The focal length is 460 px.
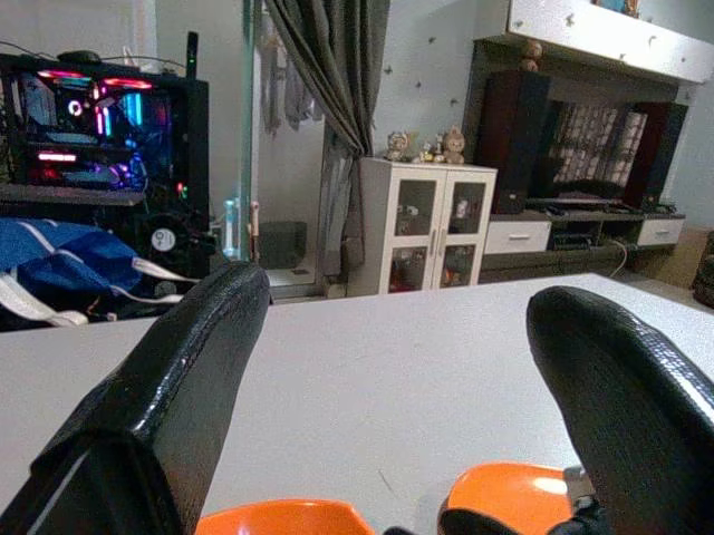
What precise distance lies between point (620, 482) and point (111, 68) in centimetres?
117.1

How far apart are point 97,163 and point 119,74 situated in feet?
0.731

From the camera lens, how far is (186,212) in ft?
3.566

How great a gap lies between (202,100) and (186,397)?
112.4cm

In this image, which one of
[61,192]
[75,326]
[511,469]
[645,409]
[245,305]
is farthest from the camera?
[61,192]

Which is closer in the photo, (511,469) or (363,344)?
(511,469)

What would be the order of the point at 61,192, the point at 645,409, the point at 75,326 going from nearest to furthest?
1. the point at 645,409
2. the point at 75,326
3. the point at 61,192

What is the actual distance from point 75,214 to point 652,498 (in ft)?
3.447

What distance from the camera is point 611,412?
0.248 feet

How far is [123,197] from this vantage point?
0.919 m

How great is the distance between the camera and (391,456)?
44.8cm

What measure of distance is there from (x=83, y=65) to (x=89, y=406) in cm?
114.0

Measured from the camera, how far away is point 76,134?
1.040m

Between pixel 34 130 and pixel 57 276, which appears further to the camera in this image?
pixel 34 130

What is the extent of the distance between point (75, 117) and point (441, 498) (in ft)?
3.667

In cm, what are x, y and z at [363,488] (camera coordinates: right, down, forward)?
(-0.3, 19.6, 40.4)

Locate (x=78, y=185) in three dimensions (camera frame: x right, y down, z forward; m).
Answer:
(-0.680, -0.201, 1.057)

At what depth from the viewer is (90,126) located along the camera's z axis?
104.9 centimetres

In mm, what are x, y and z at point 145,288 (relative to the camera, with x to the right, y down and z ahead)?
(-402, 33, 820)

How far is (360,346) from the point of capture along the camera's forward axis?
0.655 metres

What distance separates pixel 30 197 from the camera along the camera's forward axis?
878 millimetres

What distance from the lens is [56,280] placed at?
2.393ft

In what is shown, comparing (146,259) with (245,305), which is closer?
(245,305)
